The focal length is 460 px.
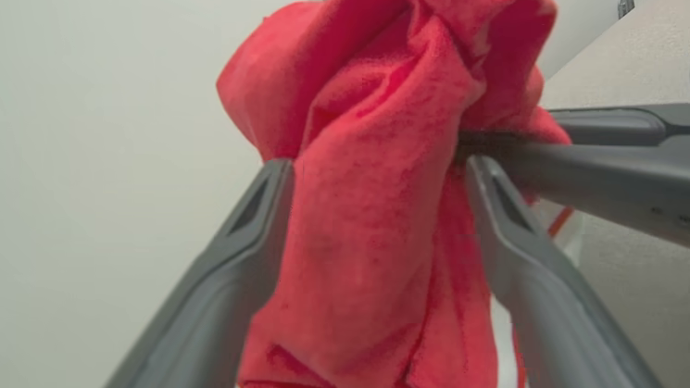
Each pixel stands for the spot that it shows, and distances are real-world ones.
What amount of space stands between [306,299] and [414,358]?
0.032m

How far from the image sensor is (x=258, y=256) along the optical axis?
0.084 meters

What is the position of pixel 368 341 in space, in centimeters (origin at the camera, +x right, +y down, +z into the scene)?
(0.6, 3.6, 11.7)

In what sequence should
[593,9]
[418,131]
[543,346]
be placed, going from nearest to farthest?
[543,346] < [418,131] < [593,9]

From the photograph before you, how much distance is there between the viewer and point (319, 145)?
109 mm

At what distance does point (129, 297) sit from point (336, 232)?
53.5 centimetres

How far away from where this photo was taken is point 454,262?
0.124 meters

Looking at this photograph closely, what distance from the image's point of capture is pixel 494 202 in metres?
0.086

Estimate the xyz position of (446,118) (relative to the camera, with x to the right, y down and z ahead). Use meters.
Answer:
(0.023, -0.017, 0.099)

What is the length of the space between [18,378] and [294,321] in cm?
53.3

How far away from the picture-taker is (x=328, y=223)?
0.109m

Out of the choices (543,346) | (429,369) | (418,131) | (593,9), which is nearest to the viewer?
(543,346)

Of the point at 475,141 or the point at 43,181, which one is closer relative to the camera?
the point at 475,141

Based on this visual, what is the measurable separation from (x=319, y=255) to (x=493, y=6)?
70 mm

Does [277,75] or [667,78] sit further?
[667,78]

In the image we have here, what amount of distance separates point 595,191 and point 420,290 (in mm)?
55

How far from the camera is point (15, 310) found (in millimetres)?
501

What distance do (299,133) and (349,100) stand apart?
25mm

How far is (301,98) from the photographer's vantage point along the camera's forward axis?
0.121 meters

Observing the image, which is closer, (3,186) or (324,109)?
(324,109)

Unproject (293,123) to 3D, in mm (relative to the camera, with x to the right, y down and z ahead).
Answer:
(-14, -20, 128)

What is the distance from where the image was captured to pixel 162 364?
2.57 inches

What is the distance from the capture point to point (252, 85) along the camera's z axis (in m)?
0.132
